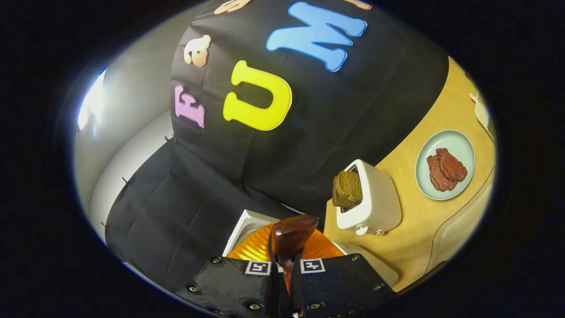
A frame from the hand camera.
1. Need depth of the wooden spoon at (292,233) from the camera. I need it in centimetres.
6.8 cm
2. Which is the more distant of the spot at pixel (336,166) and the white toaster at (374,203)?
the spot at pixel (336,166)
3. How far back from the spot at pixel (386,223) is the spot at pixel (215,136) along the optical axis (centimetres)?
44.8 cm
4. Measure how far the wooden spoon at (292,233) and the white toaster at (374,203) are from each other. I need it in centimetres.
28.8 cm
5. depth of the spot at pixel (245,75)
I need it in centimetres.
44.4 cm
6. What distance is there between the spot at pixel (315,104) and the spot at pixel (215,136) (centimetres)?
54.9 cm
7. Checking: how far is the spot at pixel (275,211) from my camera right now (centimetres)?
79.7 cm
